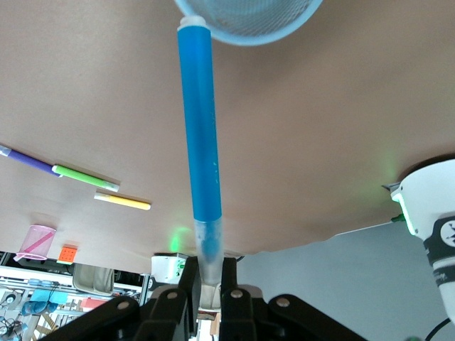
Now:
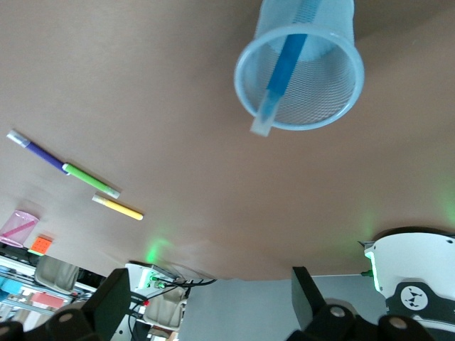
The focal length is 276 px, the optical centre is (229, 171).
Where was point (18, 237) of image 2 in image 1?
[40, 250]
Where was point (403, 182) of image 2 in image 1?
[423, 103]
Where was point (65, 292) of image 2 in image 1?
[106, 294]
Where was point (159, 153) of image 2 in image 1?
[142, 131]
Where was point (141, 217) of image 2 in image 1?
[148, 207]
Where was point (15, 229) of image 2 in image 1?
[36, 243]
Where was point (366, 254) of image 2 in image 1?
[393, 198]
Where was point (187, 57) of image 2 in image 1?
[130, 0]
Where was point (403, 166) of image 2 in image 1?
[420, 81]
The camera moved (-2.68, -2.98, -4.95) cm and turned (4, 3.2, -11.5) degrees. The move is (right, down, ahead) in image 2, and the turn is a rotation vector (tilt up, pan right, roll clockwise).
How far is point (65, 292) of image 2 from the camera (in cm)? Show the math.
In image 1: (106, 294)
Lens distortion: small
Corrected for the turn = (106, 294) rotated by (-4, -3.2, 11.5) degrees = (57, 291)
Shift in x = 57 - 65 = -8 px, too small to triangulate
Depth ~ 191.8 cm
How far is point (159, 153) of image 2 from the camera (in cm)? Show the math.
In image 1: (142, 131)
Lens distortion: small
Corrected for the turn = (142, 131) rotated by (-4, -3.2, 11.5) degrees = (134, 132)
Shift in x = 134 - 159 = -25 px
Pixels from centre = 134 - 229 = -95 px
Depth = (focal length * move right - pixels from centre * move ahead) / shift = (276 * (-2.68) - (-95) * (-4.95)) / (-25) = (-739.68 - 470.25) / (-25) = -1209.93 / (-25) = 48.4 cm
